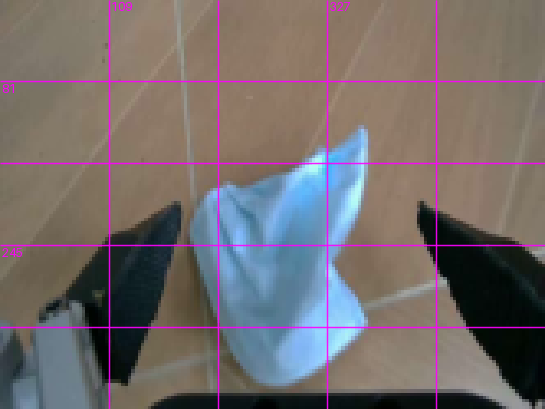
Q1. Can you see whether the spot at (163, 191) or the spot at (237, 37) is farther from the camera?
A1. spot at (237, 37)

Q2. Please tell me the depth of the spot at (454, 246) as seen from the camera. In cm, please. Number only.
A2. 9.7

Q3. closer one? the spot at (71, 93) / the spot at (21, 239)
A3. spot at (21, 239)

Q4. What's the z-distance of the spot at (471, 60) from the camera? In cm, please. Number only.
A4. 21.2

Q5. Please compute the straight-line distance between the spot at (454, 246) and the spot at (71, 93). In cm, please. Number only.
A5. 28.5

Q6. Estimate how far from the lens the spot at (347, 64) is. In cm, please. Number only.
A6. 21.4

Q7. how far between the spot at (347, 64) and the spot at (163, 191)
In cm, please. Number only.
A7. 15.6

